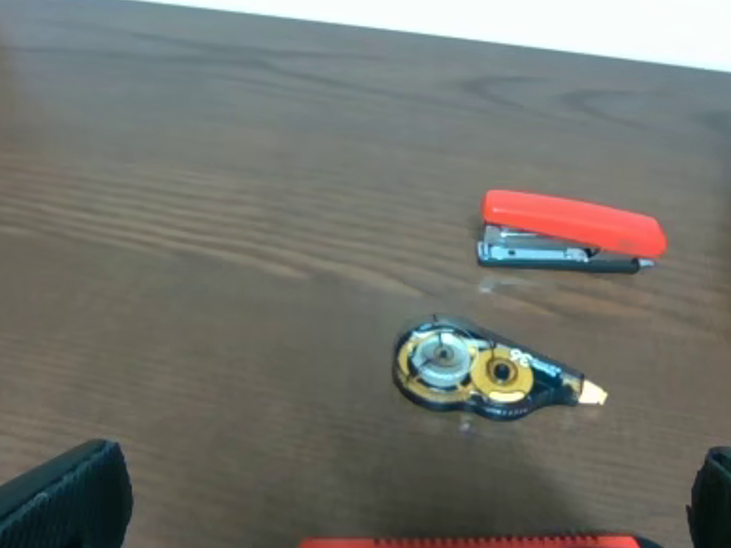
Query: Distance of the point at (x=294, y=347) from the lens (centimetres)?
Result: 30.1 cm.
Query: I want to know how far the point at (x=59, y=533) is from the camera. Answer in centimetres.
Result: 8.4 cm.
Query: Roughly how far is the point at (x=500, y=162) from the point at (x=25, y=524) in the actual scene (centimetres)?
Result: 38.7 cm.
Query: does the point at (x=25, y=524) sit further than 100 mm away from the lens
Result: No.
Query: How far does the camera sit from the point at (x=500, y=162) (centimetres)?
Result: 42.3 cm.
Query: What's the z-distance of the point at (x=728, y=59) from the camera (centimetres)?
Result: 53.5 cm.
